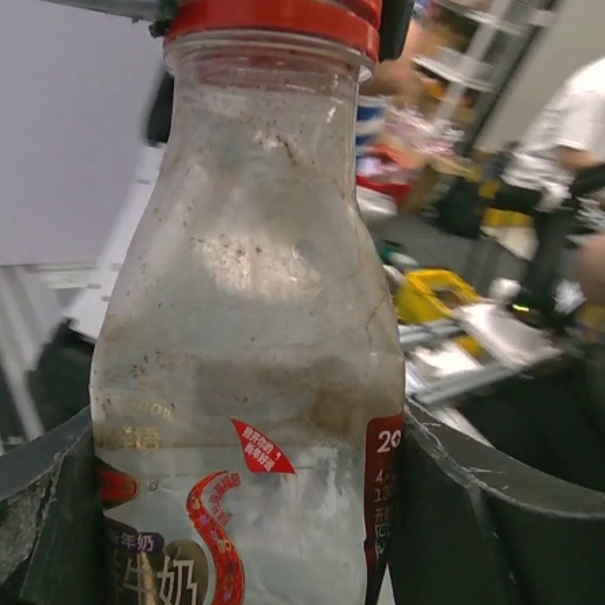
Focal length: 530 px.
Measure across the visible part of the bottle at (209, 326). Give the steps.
Physical size: about 6.0 cm
Edge pixels: (104, 326), (396, 326)
Size in pixels = 396 - 104 = 292 px
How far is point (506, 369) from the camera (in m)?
0.882
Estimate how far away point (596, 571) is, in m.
0.051
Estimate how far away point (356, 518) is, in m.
0.106
